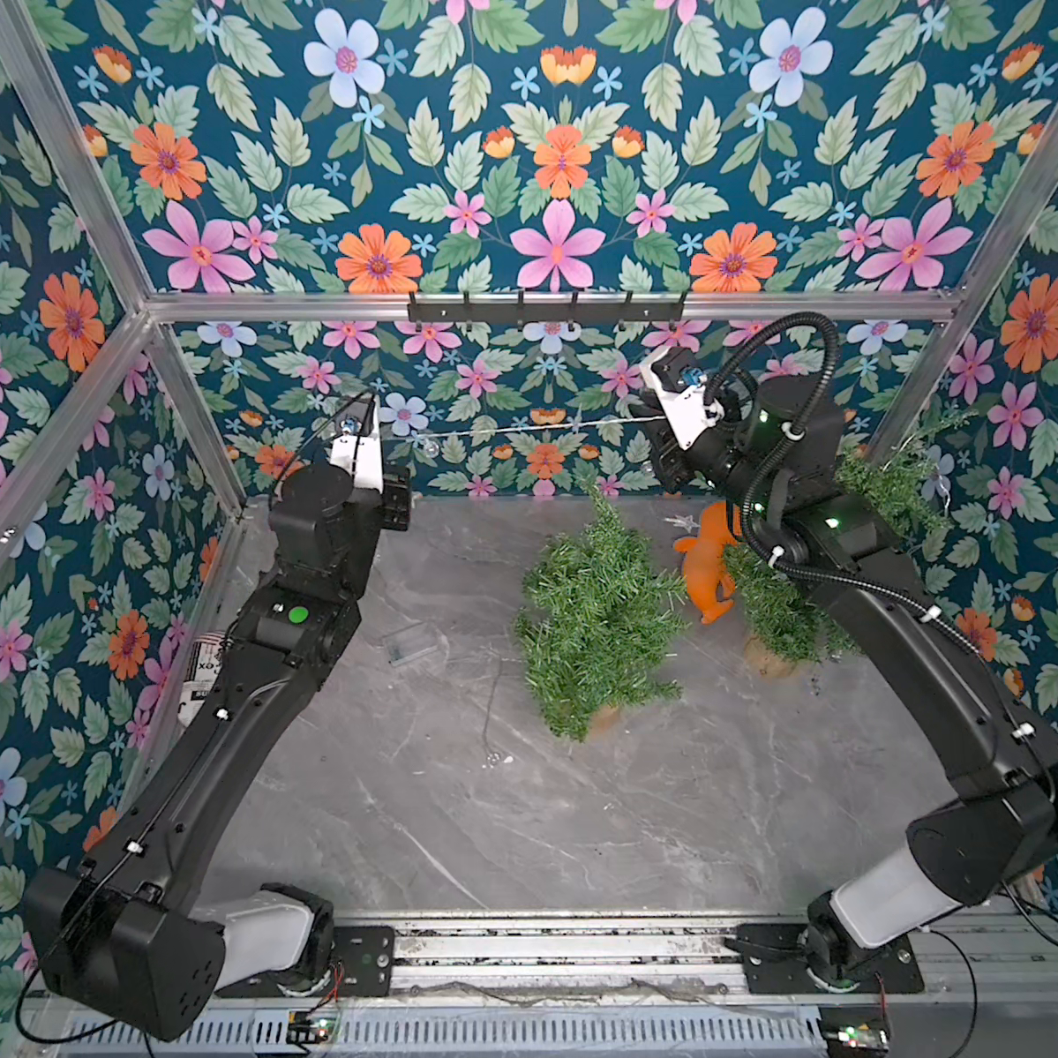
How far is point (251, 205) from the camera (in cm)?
84.9
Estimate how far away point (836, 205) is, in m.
0.853
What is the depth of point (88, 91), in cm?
75.2
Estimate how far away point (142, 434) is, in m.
0.975
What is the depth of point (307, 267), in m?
0.915
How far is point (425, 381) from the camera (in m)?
1.063
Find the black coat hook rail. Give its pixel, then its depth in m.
(416, 315), 0.936 m
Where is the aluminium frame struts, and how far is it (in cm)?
(160, 314), 94.6 cm
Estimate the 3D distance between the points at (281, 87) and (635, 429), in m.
0.704
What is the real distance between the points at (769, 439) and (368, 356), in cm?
70.6
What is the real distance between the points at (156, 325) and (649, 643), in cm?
84.1
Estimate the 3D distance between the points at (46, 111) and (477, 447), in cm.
71.4
